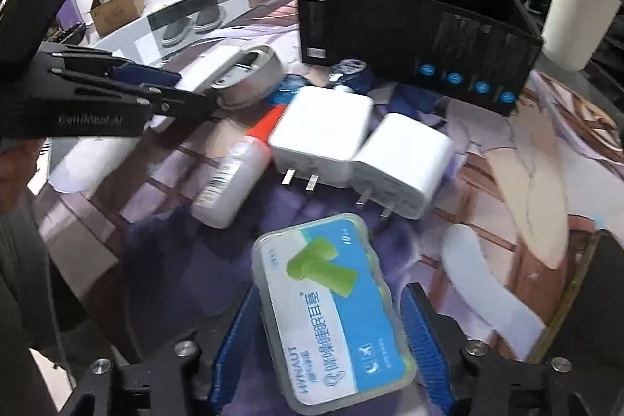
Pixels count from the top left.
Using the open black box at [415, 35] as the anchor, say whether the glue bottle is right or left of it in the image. left
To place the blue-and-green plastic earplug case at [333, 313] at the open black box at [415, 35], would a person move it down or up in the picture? up
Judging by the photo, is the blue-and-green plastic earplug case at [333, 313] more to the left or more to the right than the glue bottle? right
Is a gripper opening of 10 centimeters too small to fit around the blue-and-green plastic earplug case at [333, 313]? no
